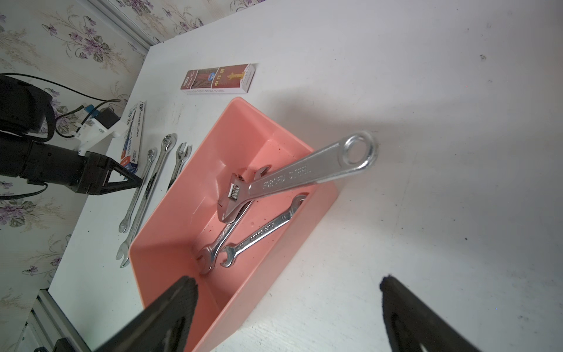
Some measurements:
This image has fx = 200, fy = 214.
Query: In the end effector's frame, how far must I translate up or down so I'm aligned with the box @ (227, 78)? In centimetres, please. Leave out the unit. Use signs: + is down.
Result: -7.3
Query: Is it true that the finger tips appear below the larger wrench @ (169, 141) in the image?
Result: yes
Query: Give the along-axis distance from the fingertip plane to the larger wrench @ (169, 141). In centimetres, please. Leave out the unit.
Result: 34.4
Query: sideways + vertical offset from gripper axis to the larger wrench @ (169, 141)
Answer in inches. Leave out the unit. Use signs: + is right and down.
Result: -9.7, 1.6
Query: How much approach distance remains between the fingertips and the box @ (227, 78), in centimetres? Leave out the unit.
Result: 35.3
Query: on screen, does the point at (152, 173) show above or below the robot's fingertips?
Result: above
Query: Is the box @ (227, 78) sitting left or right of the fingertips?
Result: left
